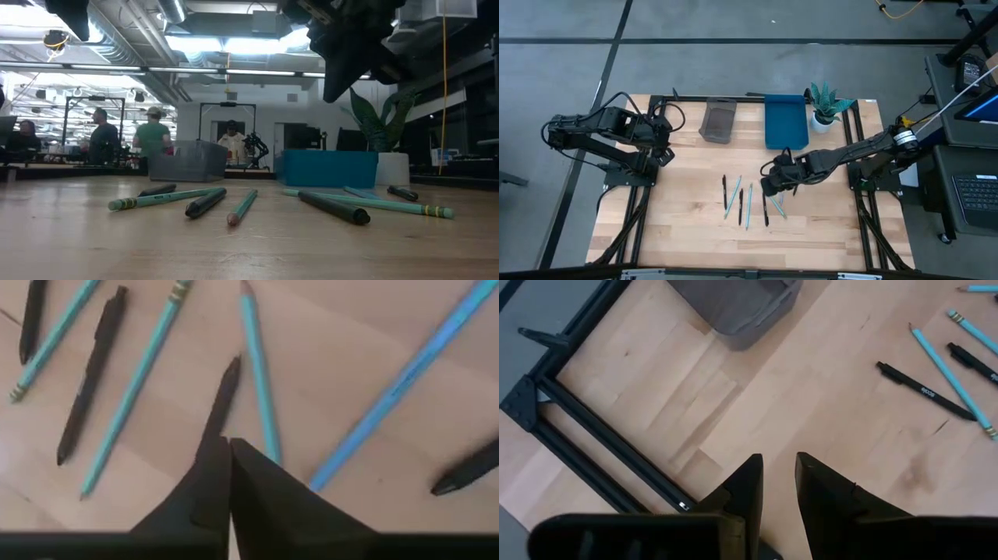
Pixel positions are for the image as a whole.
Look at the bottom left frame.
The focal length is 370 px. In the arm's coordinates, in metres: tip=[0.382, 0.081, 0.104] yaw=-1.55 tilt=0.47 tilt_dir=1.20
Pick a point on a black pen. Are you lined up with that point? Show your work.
Black pen: pixel (221, 408)
Spot straight below the gripper: (301, 391)
Offset right in the picture: about -0.045 m
Offset up in the picture: about -0.013 m
Picture right, in the arm's axes = (cos(yaw), sin(yaw)) = (cos(-1.55), sin(-1.55)) = (0.021, -1.000)
Picture up, in the arm's axes = (-sin(yaw), cos(yaw)) = (1.000, 0.021)
Move = offset right * picture right + offset up * picture up = -0.045 * (0.021, -1.000) + (-0.013) * (1.000, 0.021) = (-0.014, 0.045) m
Goal = tip + move = (0.382, 0.081) + (-0.014, 0.045) = (0.368, 0.126) m
Length of the move = sqrt((-0.014)^2 + 0.045^2) = 0.047 m
Lined up (within 0.02 m)? 0.047 >= 0.02, so no
